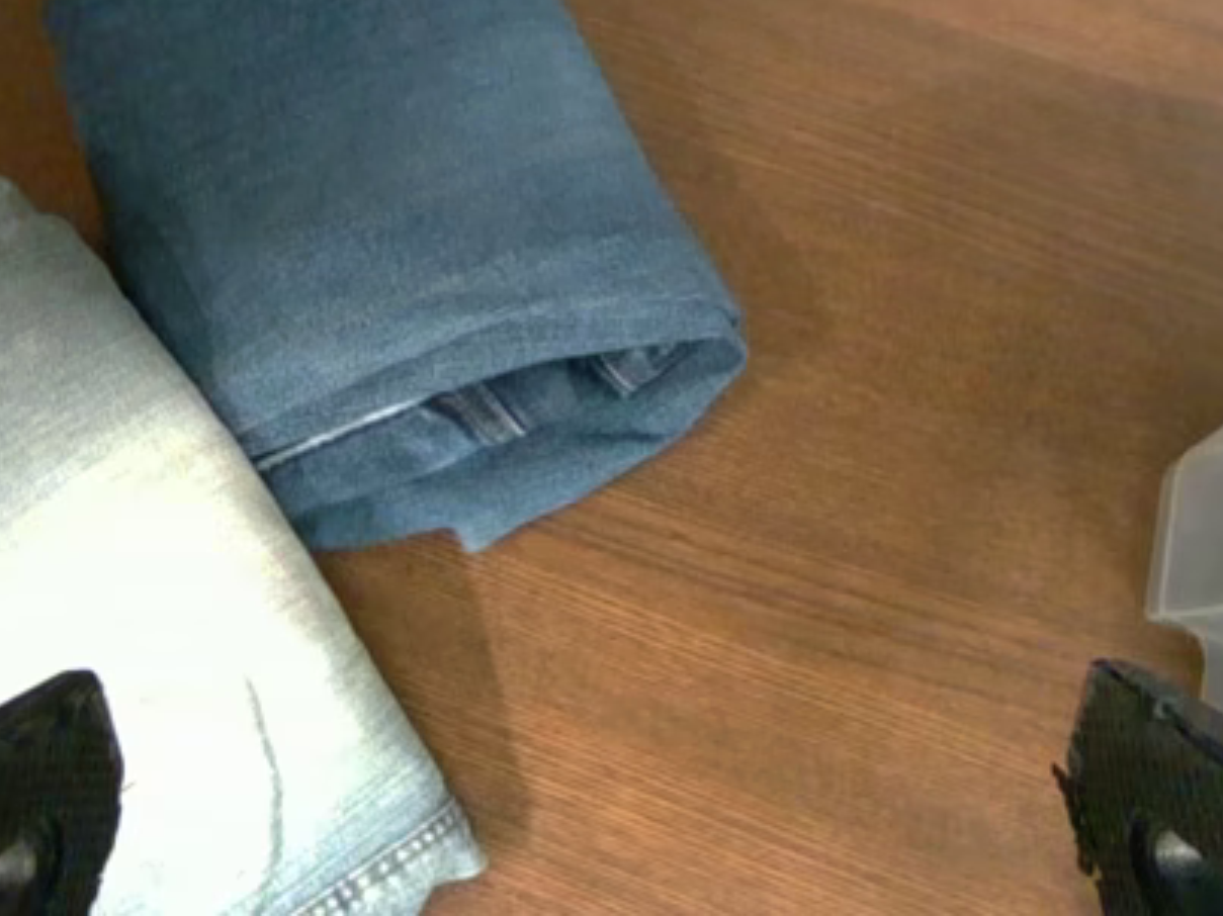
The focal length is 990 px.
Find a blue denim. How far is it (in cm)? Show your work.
Pixel: (414, 274)
Opposite edges: (162, 332), (605, 86)
Apparent size = sqrt((605 - 162)**2 + (332 - 86)**2) = 507 px
True size ~ 17.4 cm
Depth = focal length * true size / apparent size = 990 * 17.4 / 507 = 34.0 cm
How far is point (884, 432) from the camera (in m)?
0.364
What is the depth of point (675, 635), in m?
0.335
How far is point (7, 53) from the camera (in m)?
0.411
